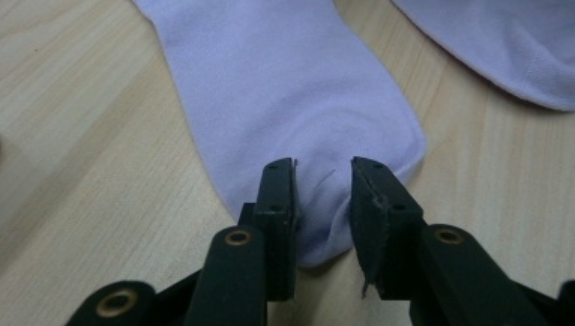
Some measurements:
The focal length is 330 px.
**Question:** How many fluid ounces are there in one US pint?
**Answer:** 16 US fluid ounces

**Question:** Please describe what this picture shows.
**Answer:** The dark jaws of a gripper are positioned at the rounded end of a piece of pale lilac fabric lying on a light wood-grain surface, with more similar fabric visible at the upper right.

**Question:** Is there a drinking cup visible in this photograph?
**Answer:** No, there is no drinking cup visible.

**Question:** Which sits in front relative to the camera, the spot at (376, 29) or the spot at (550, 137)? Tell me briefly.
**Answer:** That would be the spot at (550, 137).

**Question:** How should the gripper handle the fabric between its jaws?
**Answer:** Pinch it gently, without snagging.

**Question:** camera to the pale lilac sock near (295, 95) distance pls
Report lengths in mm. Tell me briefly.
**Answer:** It's 120 millimeters away.

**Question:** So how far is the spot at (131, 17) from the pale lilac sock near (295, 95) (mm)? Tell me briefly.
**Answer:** It comes to 93 millimeters.

